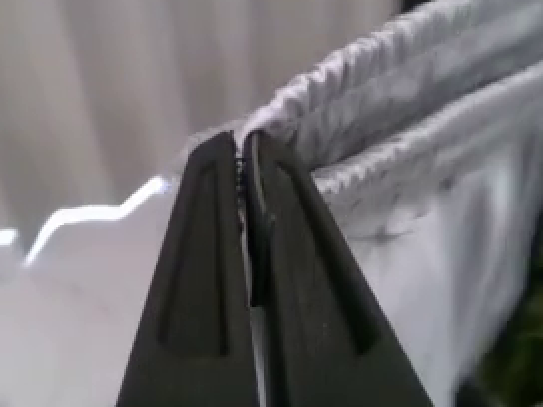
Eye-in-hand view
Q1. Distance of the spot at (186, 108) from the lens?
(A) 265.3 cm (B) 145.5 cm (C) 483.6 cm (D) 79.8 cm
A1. (B)

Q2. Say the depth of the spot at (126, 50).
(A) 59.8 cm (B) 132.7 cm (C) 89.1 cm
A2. (B)

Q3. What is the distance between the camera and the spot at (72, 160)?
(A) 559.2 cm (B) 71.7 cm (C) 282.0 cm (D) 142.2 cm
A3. (D)

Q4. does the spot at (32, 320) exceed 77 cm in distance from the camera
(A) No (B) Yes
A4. (B)

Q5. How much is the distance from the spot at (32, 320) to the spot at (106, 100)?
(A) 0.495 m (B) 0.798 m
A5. (A)

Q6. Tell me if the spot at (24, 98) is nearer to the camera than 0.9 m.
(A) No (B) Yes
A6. (A)

